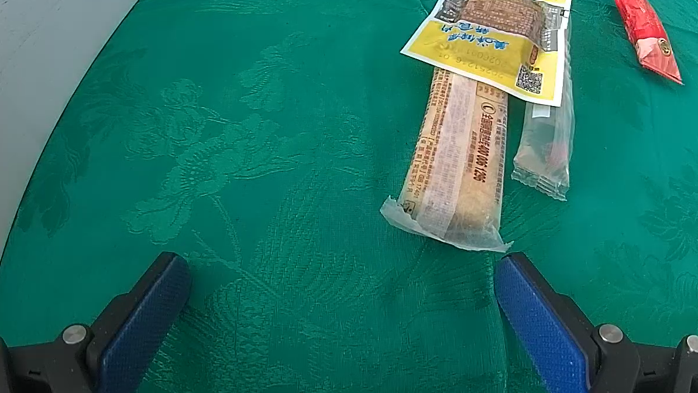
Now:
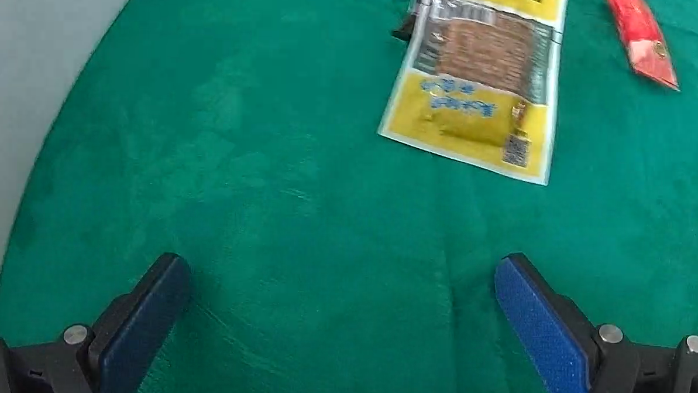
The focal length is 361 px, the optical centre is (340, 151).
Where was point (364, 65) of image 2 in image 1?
[398, 56]
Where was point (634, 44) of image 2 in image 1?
[641, 41]
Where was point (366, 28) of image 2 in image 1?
[397, 22]
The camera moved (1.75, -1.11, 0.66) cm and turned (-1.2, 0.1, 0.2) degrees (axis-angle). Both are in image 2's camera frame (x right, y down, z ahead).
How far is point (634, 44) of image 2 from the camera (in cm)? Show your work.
Same point in image 1: (641, 41)
Lens distortion: too large to triangulate
Depth ≈ 16.8 cm
